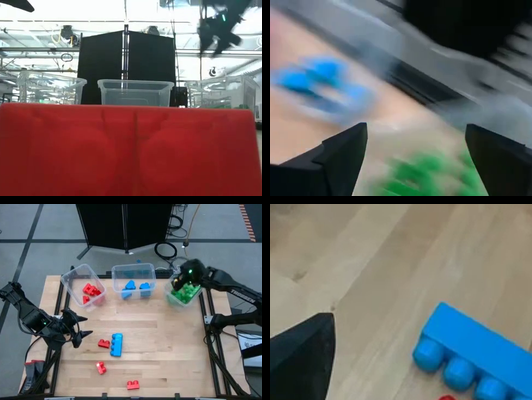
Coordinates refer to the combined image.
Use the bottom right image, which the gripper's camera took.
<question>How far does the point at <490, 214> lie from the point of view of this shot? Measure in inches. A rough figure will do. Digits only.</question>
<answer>19</answer>
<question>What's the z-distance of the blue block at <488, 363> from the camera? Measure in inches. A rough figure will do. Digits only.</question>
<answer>14</answer>
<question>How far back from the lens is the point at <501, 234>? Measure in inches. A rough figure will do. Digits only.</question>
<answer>18</answer>
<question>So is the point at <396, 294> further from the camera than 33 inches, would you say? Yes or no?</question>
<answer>No</answer>
